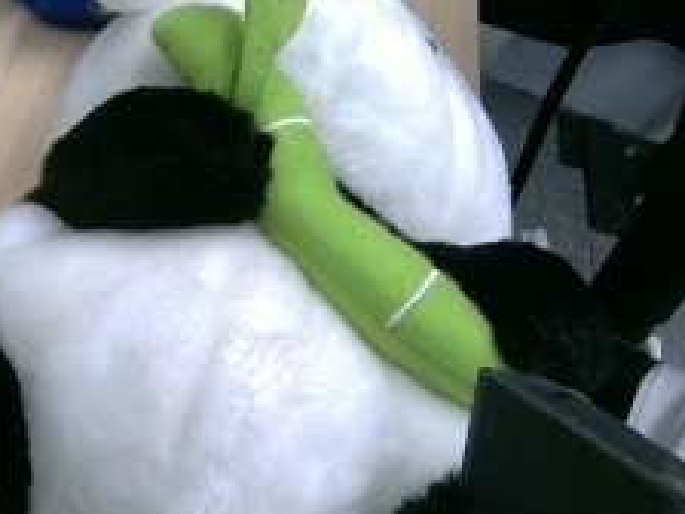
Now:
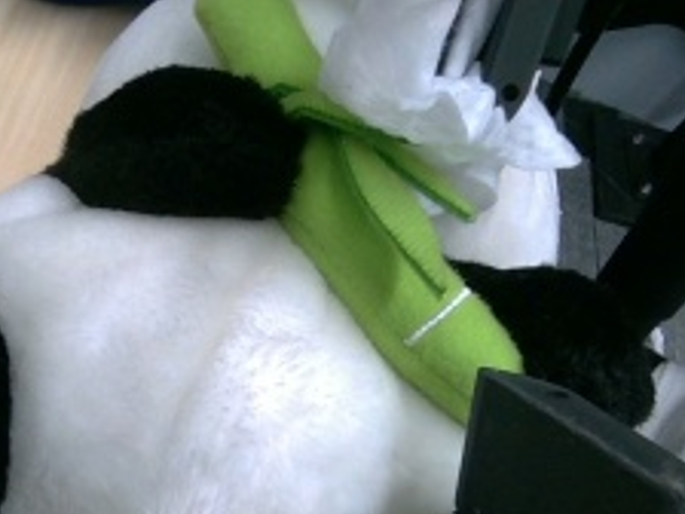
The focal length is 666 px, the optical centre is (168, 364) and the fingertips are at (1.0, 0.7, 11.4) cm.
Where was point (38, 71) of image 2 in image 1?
[46, 89]
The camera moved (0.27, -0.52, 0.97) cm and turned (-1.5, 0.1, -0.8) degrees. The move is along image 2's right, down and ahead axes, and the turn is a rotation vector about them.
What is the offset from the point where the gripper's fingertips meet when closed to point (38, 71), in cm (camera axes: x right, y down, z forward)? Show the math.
In image 1: (46, 89)
Lens distortion: small
Without the rotation = (46, 89) rotated by (1.5, -0.1, 0.8) degrees = (47, 67)
Disparity in x = 47 - 38 = 9 px, too small to triangulate
Estimated depth ~ 27.8 cm
Right of the camera = (x - centre x) * depth / focal length = (38 - 168) * 27.8 / 666 = -5.4 cm
Down from the camera = (y - centre y) * depth / focal length = (71 - 364) * 27.8 / 666 = -12.2 cm
From the fingertips = (right, down, depth) - fingertips = (-5.4, -12.2, 27.8) - (1.0, 0.7, 11.4) = (-6.4, -12.9, 16.4) cm
Between the fingers? no
